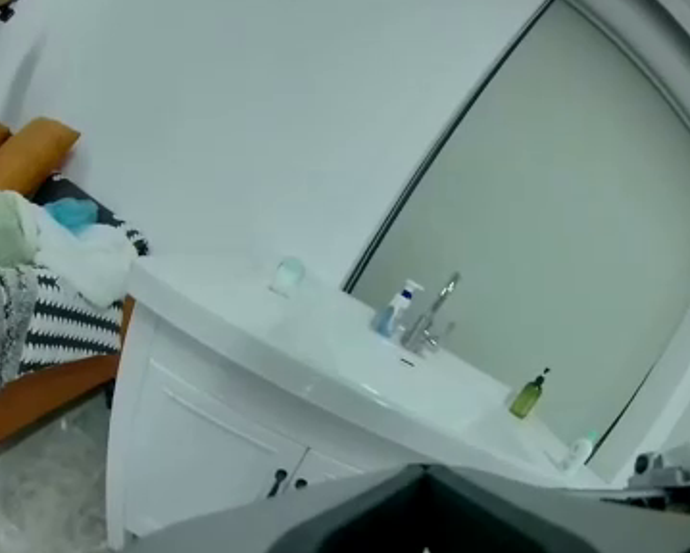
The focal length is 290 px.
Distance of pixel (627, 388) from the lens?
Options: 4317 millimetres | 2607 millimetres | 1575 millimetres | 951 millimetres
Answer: 951 millimetres
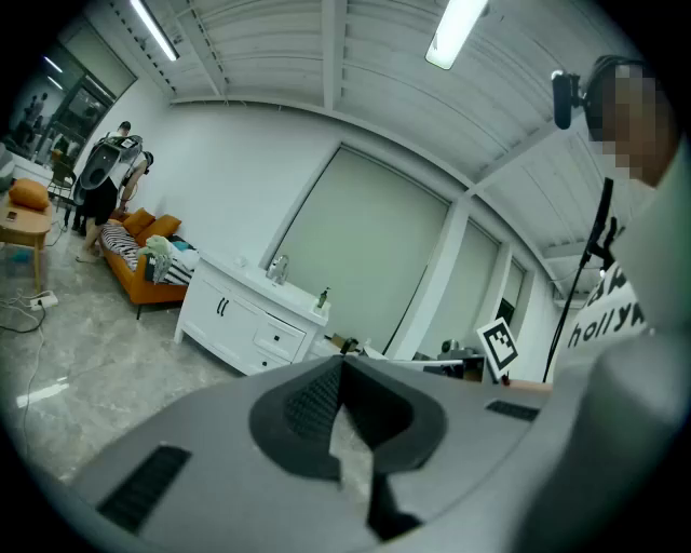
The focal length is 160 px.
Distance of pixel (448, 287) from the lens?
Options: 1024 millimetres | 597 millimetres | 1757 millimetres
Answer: 1757 millimetres
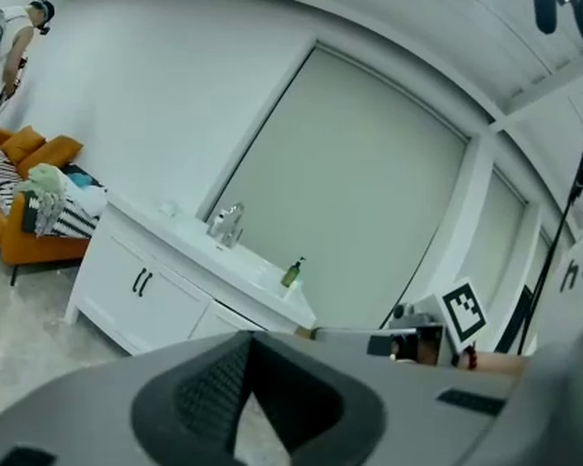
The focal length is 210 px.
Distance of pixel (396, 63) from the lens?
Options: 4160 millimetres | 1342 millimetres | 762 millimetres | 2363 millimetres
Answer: 1342 millimetres
